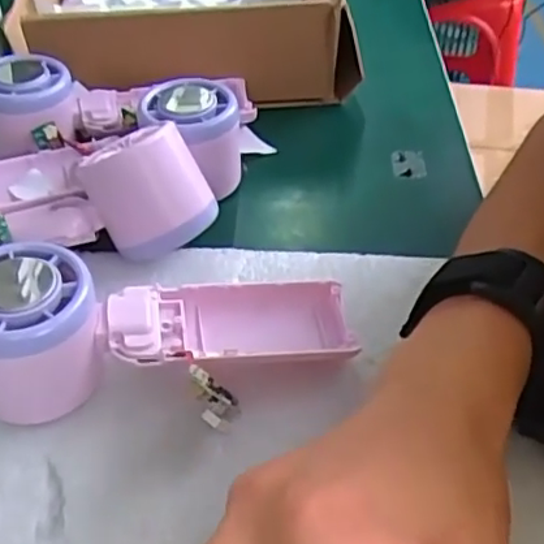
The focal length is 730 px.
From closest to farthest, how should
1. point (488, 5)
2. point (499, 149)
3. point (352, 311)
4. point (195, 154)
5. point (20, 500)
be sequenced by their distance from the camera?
1. point (20, 500)
2. point (352, 311)
3. point (195, 154)
4. point (499, 149)
5. point (488, 5)

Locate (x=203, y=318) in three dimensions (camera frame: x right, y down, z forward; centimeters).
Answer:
(-3.1, 2.1, 32.7)

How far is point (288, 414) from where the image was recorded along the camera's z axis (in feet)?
1.01

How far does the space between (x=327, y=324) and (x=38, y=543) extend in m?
0.15

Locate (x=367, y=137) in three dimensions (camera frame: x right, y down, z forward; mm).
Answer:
(62, -87, 467)

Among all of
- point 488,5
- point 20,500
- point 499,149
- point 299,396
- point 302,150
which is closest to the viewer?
point 20,500

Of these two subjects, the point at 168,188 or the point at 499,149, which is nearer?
the point at 168,188

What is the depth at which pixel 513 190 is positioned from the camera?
0.35 meters

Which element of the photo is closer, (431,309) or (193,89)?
(431,309)

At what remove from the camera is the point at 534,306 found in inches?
11.03

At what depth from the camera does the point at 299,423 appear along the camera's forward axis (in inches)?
11.98

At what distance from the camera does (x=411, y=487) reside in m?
0.20

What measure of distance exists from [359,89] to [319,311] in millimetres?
214

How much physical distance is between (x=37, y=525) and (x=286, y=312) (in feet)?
0.44

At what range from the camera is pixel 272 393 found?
0.32 m

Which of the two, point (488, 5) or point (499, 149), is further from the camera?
point (488, 5)

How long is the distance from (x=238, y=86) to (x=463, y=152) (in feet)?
0.50

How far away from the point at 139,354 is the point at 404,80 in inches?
12.39

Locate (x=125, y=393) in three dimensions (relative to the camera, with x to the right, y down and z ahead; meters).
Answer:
(-0.062, 0.052, 0.313)

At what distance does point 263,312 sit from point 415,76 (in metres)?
0.27

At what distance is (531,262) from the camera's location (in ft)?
0.95

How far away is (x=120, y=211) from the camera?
0.36 m

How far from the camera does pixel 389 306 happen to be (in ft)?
1.15
